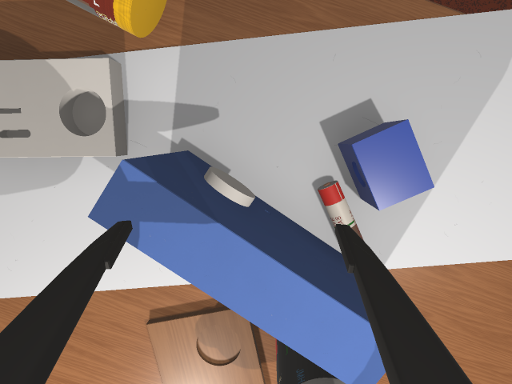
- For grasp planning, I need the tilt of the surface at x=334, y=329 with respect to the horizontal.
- 0°
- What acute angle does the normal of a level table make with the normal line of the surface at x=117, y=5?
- 38°
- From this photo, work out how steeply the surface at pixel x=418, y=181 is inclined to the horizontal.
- 0°
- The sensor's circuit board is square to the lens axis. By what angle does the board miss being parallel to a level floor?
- 9°
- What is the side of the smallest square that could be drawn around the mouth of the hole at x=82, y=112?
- 0.044 m
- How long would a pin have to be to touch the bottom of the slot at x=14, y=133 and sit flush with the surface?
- 0.010 m
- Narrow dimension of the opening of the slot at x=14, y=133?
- 0.007 m
